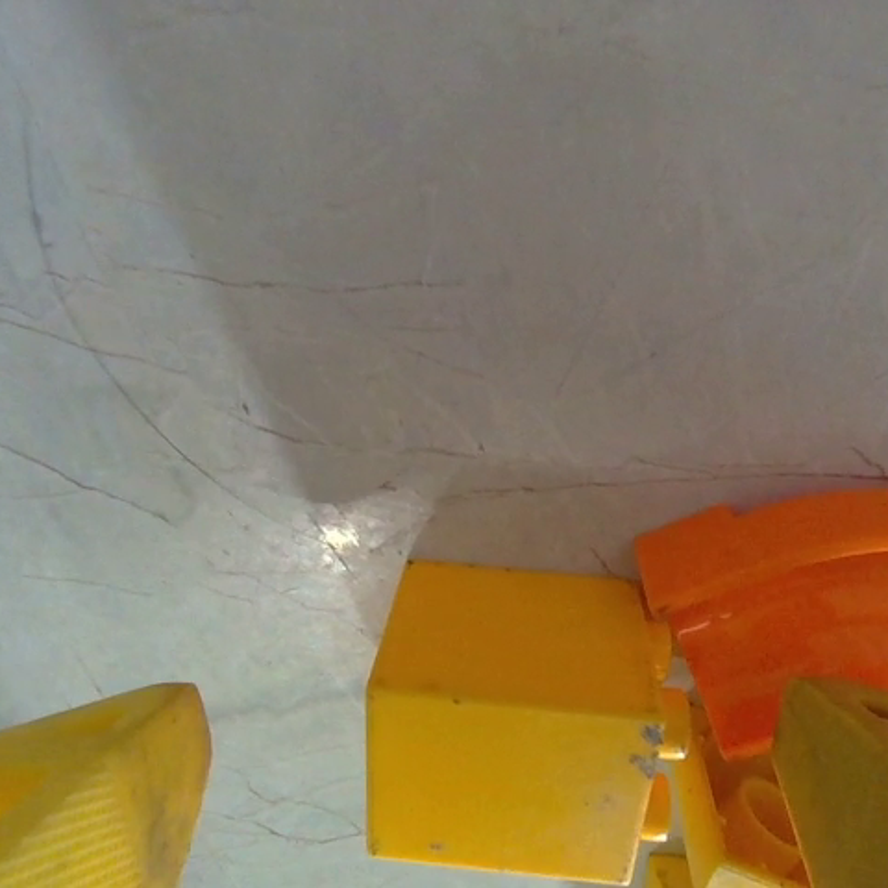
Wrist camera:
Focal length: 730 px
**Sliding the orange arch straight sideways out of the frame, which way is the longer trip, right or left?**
left

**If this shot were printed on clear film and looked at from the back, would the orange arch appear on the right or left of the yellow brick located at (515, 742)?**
left

